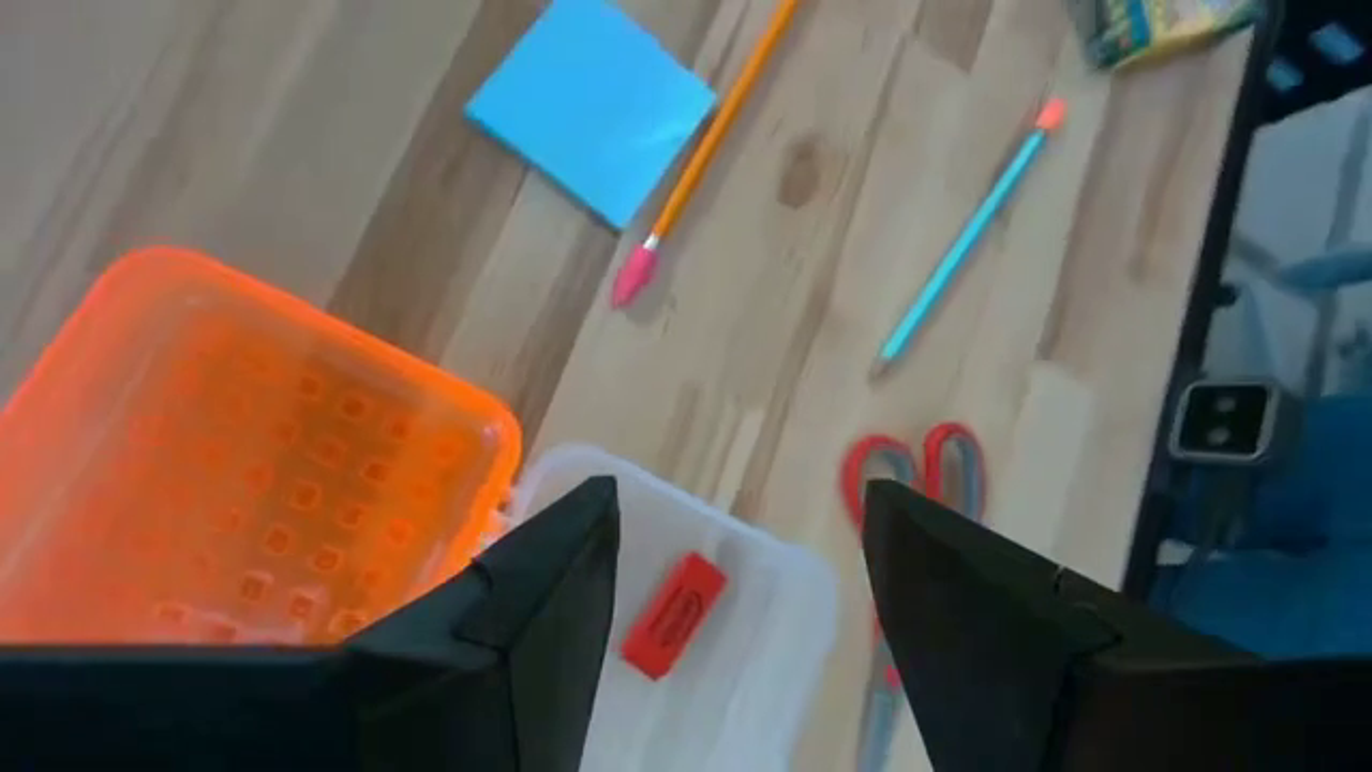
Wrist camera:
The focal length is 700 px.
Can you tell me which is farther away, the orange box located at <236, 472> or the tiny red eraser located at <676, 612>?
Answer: tiny red eraser
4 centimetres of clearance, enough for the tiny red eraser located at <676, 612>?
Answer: yes
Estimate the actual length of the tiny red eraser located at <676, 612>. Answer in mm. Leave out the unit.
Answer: 49
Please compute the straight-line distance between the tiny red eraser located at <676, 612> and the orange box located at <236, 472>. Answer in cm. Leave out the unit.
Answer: 16.7
